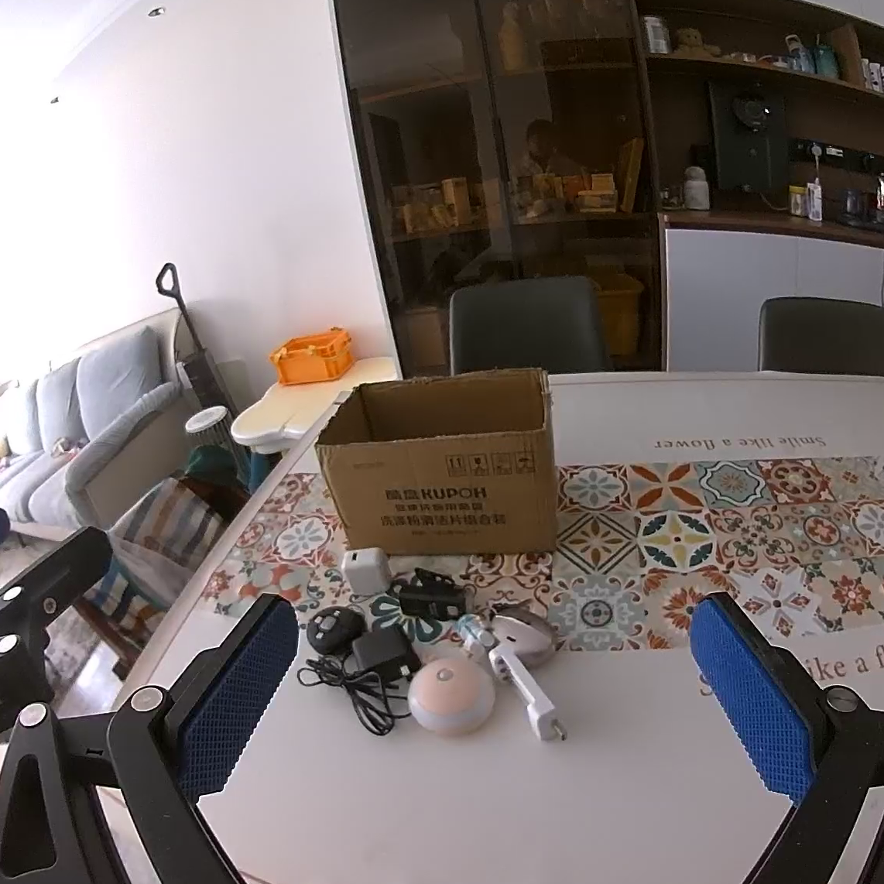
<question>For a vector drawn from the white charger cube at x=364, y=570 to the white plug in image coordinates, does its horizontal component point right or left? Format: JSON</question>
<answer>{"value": "right"}</answer>
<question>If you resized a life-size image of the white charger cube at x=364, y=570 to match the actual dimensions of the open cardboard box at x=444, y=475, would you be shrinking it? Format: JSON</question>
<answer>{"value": "no"}</answer>
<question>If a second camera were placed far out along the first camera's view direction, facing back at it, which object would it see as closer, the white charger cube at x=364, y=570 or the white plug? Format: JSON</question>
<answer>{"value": "the white charger cube"}</answer>
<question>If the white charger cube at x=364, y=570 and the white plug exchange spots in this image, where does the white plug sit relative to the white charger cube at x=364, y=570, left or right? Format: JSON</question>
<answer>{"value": "left"}</answer>
